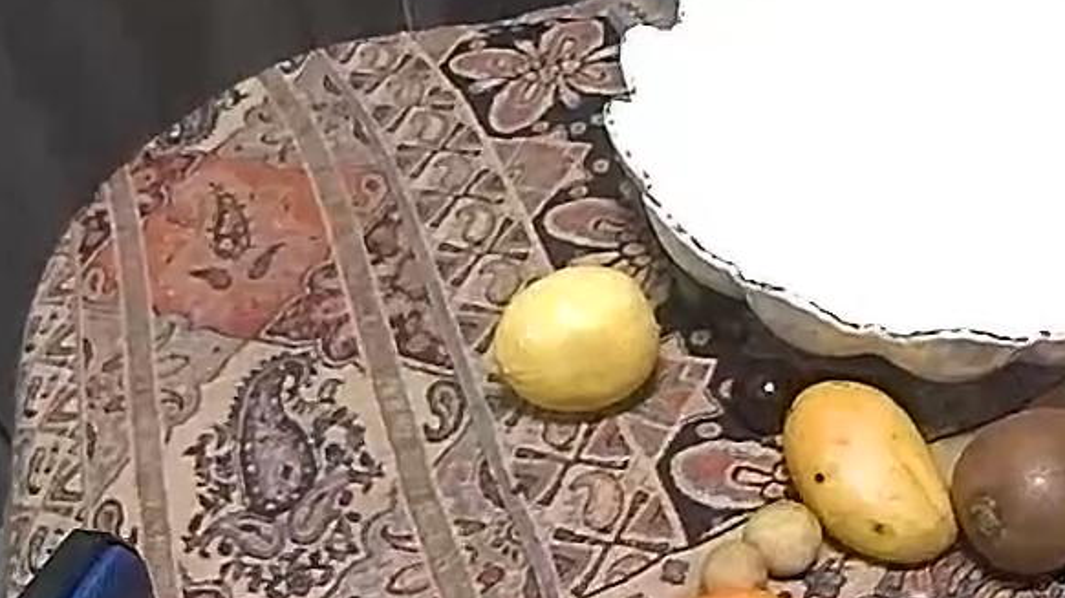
To move the view from the mango over to the lemon, should the camera pan left or right?
=> left
Someone named the side of the lemon that the mango is on and got it wrong. Which side did they name, left or right?
=> left
If a loop walks image rows from top to bottom, which of the mango or the lemon does it hit first?
=> the lemon
Turn the image upside down: which of the mango or the lemon would now appear higher?
=> the mango
